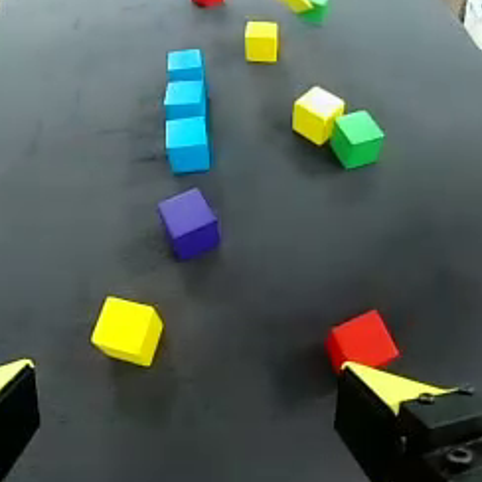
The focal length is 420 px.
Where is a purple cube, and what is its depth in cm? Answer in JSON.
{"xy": [190, 222], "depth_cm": 26.5}
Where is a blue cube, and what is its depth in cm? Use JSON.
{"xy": [186, 133], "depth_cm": 30.9}
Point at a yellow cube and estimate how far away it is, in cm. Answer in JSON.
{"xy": [129, 326], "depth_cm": 23.1}
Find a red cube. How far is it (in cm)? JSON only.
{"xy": [360, 340], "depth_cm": 20.8}
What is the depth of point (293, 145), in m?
0.33
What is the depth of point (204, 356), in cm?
24.4
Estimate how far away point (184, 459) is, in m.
0.21
